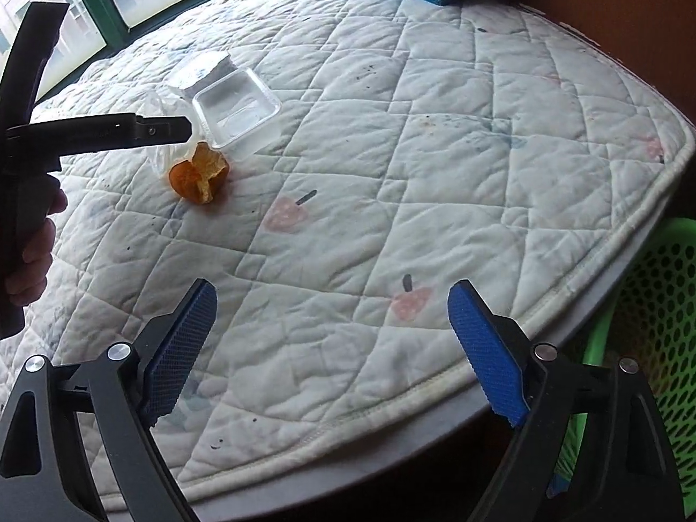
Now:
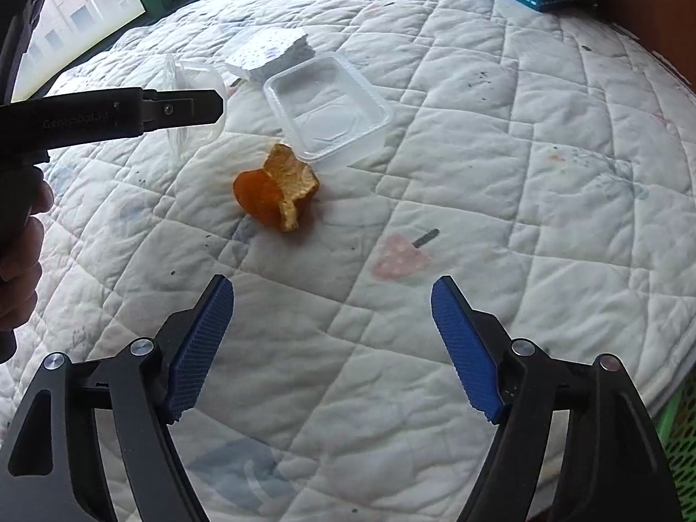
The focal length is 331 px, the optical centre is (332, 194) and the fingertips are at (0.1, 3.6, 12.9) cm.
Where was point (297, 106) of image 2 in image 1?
[221, 113]
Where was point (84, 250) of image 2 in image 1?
[63, 245]
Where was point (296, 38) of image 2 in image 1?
[220, 59]
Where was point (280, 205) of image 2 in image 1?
[198, 184]
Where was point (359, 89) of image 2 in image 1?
[261, 94]
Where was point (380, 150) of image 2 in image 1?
[278, 138]
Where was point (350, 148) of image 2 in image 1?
[249, 137]
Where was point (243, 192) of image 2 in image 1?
[174, 179]
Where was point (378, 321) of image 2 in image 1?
[269, 262]
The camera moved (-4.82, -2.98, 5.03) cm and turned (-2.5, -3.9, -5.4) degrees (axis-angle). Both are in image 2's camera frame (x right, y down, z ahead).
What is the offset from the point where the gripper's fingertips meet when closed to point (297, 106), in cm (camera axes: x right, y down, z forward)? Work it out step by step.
Match in image 1: (221, 113)
Lens distortion: too large to triangulate
Estimated depth ≈ 23.7 cm
Right of the camera ≈ -2.6 cm
Down from the camera ≈ -6.5 cm
Offset = (right, down, depth) - fingertips = (-2.6, -6.5, 23.7) - (0.1, 3.6, 12.9) = (-2.7, -10.1, 10.8) cm
Between the fingers? no
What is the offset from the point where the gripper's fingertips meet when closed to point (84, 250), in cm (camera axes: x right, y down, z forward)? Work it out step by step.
Match in image 1: (63, 245)
Lens distortion: too large to triangulate
Estimated depth ≈ 20.7 cm
Right of the camera ≈ -19.7 cm
Down from the camera ≈ 4.5 cm
Offset = (right, down, depth) - fingertips = (-19.7, 4.5, 20.7) - (0.1, 3.6, 12.9) = (-19.8, 0.9, 7.8) cm
Between the fingers? no
